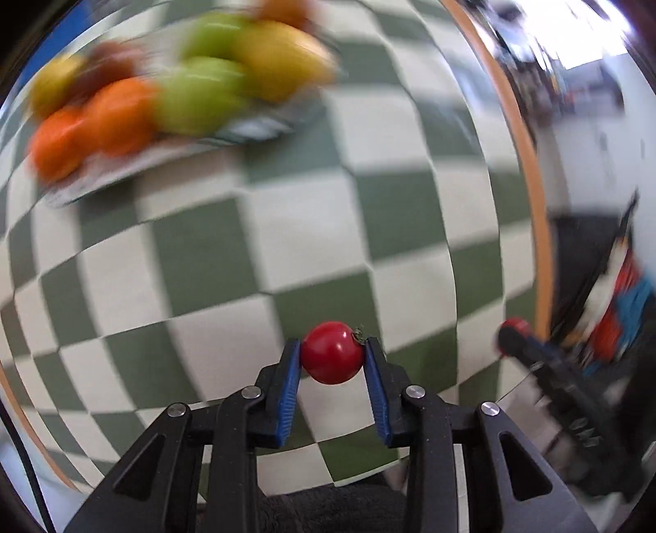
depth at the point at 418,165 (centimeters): 19.3
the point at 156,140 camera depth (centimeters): 12.2
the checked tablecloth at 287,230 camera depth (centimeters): 17.5
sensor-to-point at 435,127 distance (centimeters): 19.3
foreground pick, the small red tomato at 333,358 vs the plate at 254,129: small red tomato
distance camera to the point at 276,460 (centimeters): 19.7
